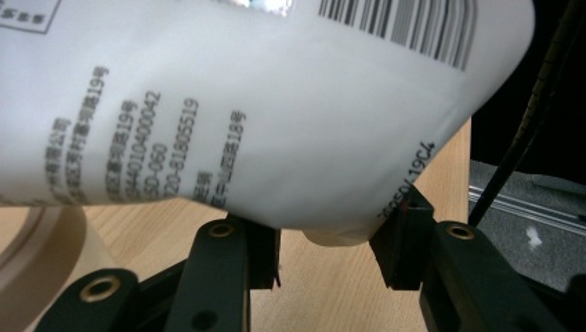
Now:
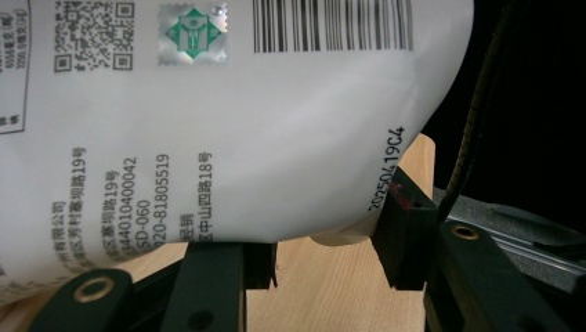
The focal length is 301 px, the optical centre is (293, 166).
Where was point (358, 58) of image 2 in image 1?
moved
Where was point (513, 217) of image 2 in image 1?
[556, 190]
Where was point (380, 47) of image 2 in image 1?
moved
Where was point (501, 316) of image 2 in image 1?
on the gripper
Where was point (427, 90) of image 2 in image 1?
moved
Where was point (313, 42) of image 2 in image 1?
moved
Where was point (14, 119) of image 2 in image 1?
moved
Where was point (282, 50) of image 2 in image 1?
moved
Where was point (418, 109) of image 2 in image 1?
moved
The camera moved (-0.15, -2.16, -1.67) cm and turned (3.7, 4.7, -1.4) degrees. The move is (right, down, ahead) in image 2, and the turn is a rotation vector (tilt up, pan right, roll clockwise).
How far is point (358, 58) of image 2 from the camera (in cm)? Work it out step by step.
In image 1: it moved, so can't triangulate
Depth: about 5.9 cm
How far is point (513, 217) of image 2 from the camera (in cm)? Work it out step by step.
In image 1: (556, 190)
Lens distortion: small
Corrected for the turn = (556, 190) rotated by (-3.7, -4.7, 1.4) degrees = (516, 213)
Shift in y = 213 - 217 = -4 px, too small to triangulate
Depth: about 121.8 cm
